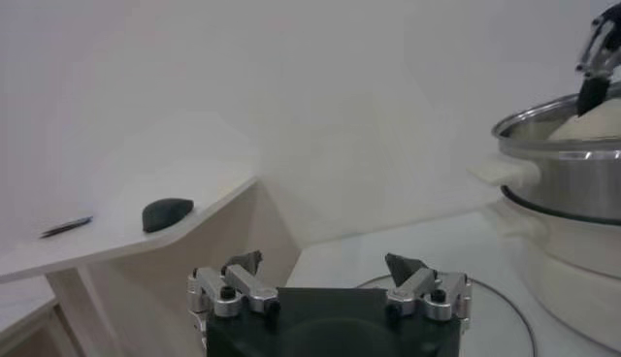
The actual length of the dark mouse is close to three inches.
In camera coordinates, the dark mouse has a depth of twenty-one inches.
